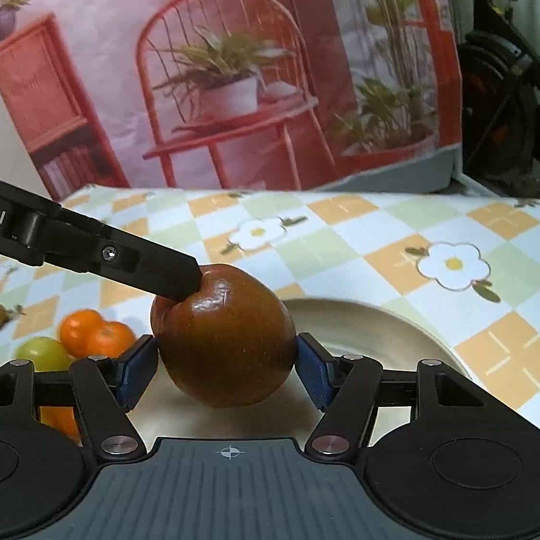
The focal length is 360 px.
Q: How wide is the dark red apple at pixel column 222, row 338, so I know how far to open the claw? [mm] No need to be exact.
A: 51 mm
Q: For the tabletop at pixel column 506, row 256 and the cream plate at pixel column 381, row 329, whose distance to the camera is larger?
A: the tabletop
Q: Of the green fruit at pixel column 43, row 352 and the dark red apple at pixel column 222, row 338, which has the smaller depth?
A: the dark red apple
